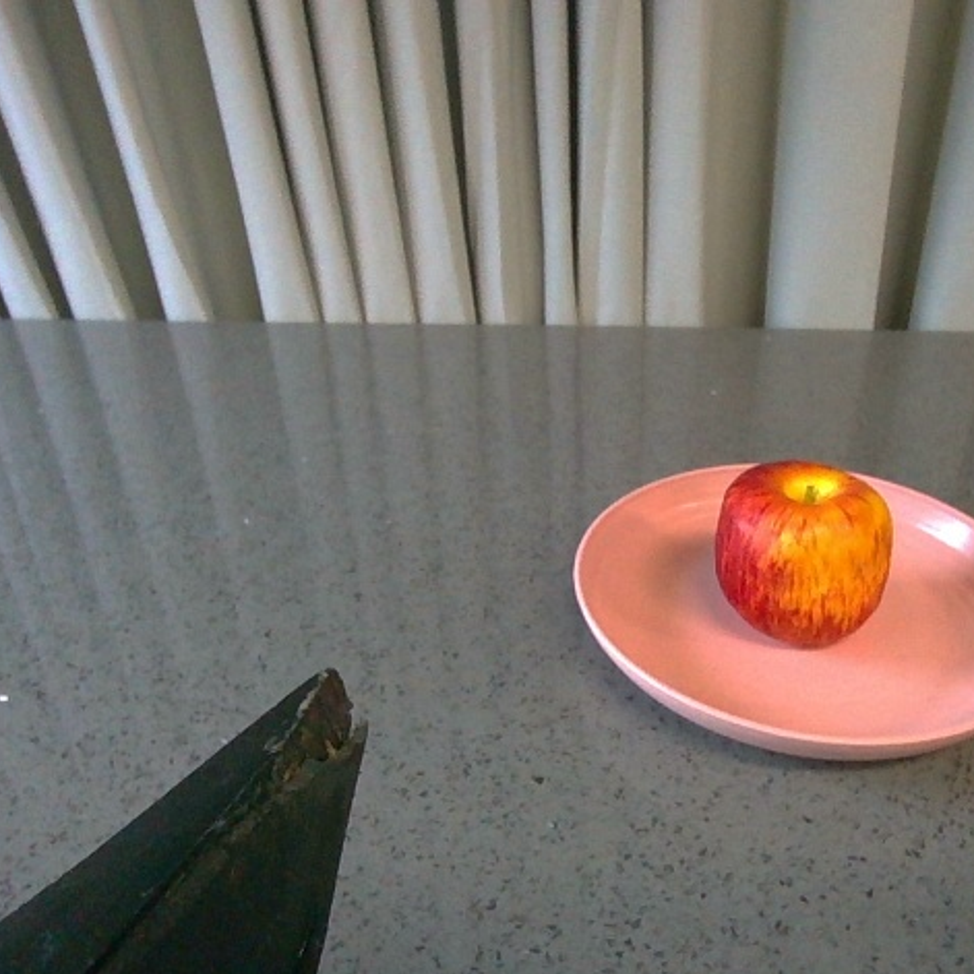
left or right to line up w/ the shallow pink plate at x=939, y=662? Right.
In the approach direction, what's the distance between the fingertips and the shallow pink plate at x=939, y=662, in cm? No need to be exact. 18 cm.
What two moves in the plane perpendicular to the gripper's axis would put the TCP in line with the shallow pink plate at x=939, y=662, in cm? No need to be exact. Right by 12 cm; down by 15 cm.
